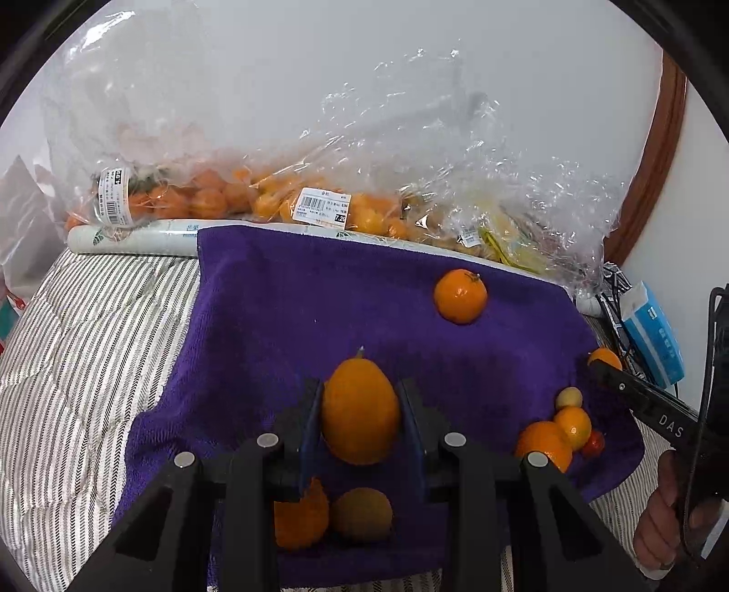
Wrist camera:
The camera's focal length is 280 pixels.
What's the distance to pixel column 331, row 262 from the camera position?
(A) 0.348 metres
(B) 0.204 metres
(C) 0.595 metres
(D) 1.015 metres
B
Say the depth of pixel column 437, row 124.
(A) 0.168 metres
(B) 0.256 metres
B
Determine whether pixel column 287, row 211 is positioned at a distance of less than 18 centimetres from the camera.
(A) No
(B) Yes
A
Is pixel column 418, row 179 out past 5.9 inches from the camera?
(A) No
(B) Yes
B
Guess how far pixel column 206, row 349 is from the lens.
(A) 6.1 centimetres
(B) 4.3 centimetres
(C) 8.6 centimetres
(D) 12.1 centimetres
D
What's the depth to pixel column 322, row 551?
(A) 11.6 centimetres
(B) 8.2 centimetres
B
